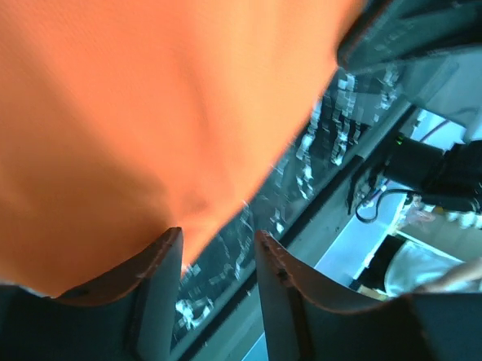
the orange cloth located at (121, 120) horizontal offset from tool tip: left by 1.4 inches
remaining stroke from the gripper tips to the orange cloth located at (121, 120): 0.8 inches
